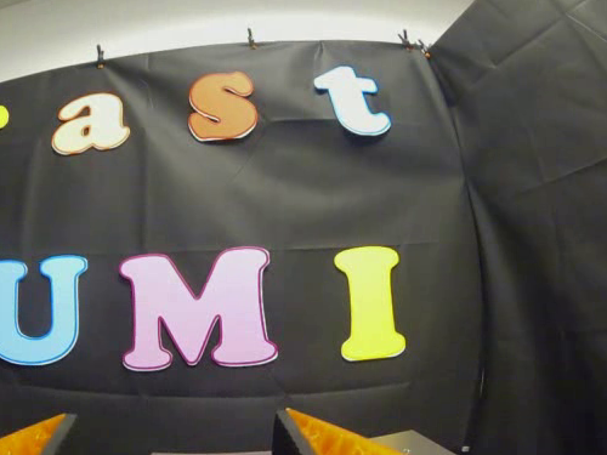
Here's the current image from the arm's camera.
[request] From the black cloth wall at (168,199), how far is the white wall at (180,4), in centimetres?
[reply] 124.7 centimetres
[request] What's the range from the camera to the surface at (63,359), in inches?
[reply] 29.5 inches
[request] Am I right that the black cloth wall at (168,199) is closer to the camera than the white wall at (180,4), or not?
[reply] Yes
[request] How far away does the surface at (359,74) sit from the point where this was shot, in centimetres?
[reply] 119.7 centimetres
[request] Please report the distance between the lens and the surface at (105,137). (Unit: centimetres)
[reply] 98.4 centimetres
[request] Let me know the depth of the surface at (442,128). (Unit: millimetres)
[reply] 1165 millimetres
